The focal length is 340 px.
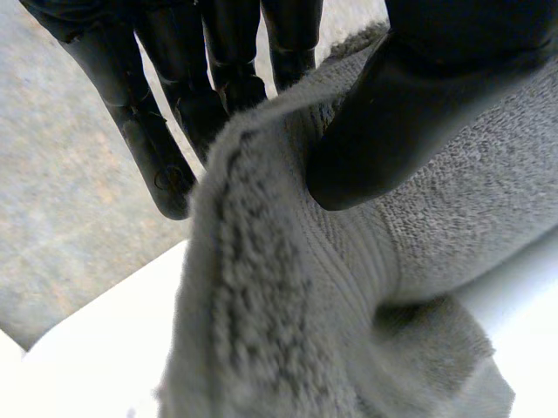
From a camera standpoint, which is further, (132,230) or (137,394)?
(132,230)

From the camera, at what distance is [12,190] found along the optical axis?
524 millimetres

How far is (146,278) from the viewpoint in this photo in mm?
587

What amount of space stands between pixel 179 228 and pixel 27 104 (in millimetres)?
304

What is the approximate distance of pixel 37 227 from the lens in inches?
21.56

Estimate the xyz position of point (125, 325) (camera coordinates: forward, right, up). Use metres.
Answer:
(0.488, -0.222, -0.163)

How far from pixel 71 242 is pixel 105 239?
0.170 ft

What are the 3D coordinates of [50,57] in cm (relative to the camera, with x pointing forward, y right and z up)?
(50.8, -34.4, 23.1)

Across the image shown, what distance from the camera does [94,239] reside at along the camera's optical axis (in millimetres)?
588

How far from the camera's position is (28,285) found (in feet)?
1.836

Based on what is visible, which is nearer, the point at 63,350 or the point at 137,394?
the point at 137,394

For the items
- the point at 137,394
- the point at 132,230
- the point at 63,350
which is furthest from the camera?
the point at 132,230

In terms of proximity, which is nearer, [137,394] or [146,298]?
[137,394]

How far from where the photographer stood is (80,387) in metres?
0.413

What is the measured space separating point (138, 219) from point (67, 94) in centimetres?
22.8

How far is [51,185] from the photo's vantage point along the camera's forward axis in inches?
21.42

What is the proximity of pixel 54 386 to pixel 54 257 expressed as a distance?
0.216m

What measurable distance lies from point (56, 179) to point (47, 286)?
0.182m

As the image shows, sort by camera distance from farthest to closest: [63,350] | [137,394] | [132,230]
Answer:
1. [132,230]
2. [63,350]
3. [137,394]

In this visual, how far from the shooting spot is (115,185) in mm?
585

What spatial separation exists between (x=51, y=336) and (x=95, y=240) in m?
0.170

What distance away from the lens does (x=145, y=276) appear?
1.953ft

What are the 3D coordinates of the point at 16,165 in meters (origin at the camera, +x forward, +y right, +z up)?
(0.519, -0.404, 0.071)
